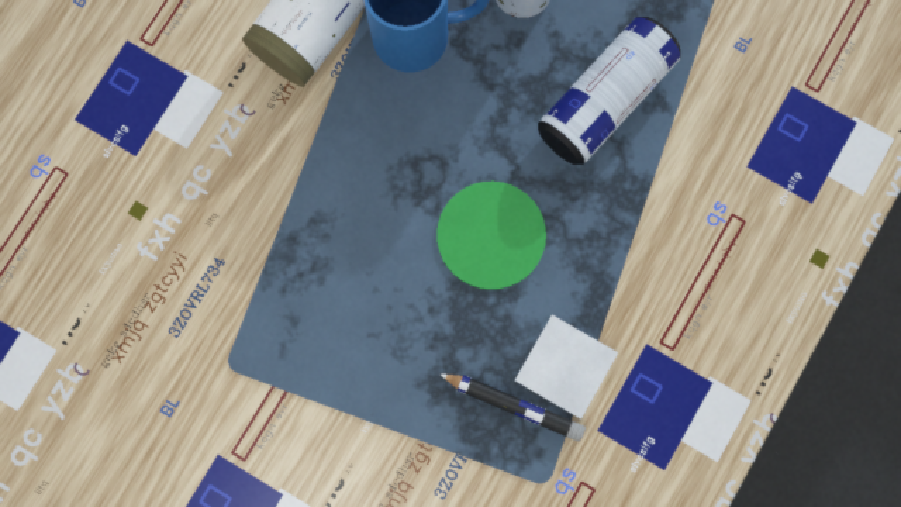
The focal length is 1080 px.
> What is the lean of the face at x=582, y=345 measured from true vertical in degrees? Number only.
90
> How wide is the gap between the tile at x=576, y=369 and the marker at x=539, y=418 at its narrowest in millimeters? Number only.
5
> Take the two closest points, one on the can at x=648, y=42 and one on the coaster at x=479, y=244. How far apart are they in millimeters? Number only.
44
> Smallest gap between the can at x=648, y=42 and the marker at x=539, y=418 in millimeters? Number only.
203
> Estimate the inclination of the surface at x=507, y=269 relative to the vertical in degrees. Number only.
90
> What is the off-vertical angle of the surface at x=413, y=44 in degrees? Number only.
0
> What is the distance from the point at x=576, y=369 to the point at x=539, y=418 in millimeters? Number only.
54
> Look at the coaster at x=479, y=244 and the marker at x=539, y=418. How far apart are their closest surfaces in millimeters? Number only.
76
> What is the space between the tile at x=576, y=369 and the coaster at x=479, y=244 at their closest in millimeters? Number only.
39
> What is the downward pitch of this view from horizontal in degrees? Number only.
81
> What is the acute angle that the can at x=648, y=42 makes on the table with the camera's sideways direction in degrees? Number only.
48
